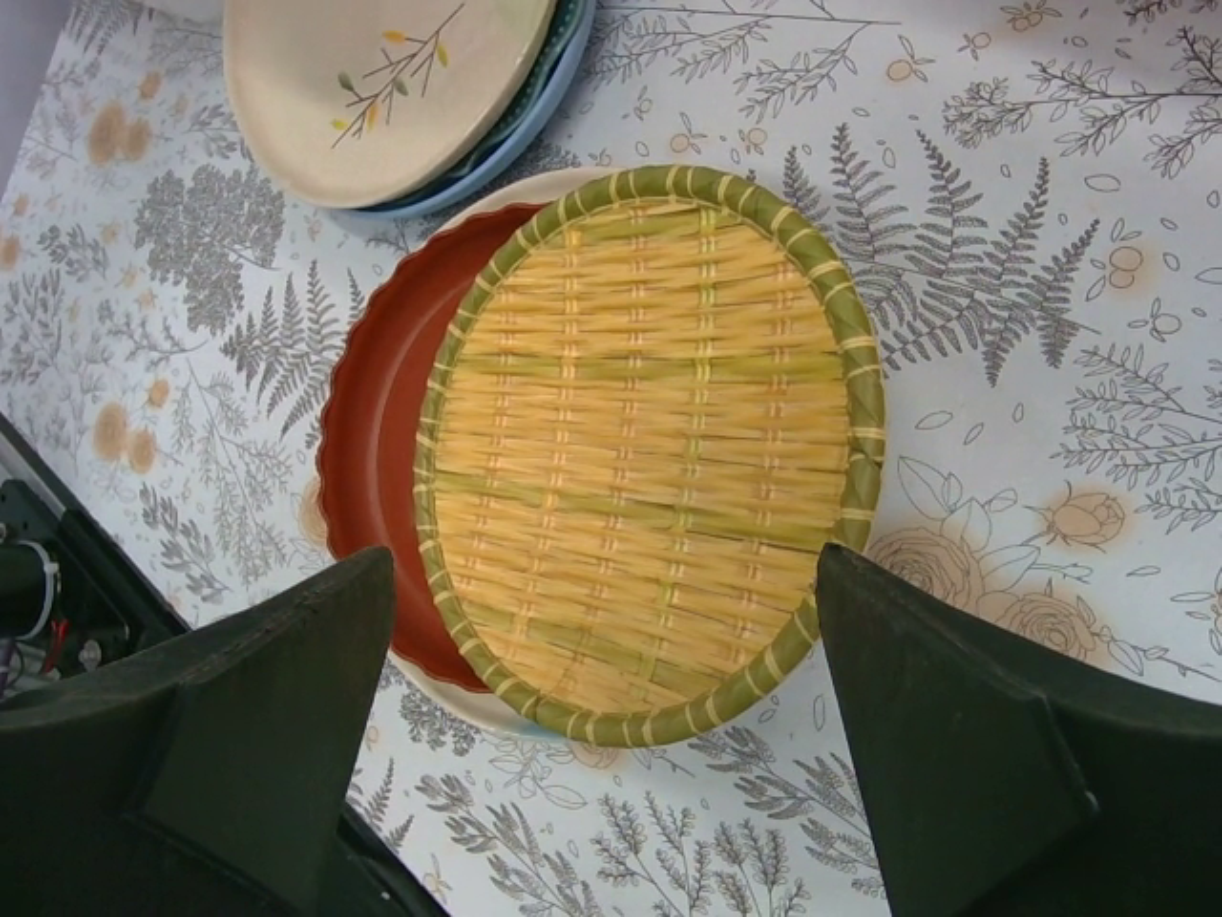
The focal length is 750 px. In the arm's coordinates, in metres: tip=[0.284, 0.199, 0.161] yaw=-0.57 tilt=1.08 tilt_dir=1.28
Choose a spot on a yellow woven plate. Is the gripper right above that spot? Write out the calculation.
Yellow woven plate: at (640, 449)
Where the gripper would land: (718, 566)
Offset right in the picture ≈ -0.030 m
Offset up in the picture ≈ 0.037 m
Picture right, in the arm's axes = (cos(yaw), sin(yaw)) = (cos(-0.57), sin(-0.57)) = (0.842, -0.540)
Picture up, in the arm's axes = (-sin(yaw), cos(yaw)) = (0.540, 0.842)
Move = offset right · picture right + offset up · picture up = -0.030 · (0.842, -0.540) + 0.037 · (0.540, 0.842) = (-0.005, 0.047) m
Goal = tip + move = (0.284, 0.199) + (-0.005, 0.047) = (0.279, 0.246) m
Length of the move = √((-0.005)² + 0.047²) = 0.047 m
Lined up (within 0.02 m)? 0.047 ≥ 0.02, so no
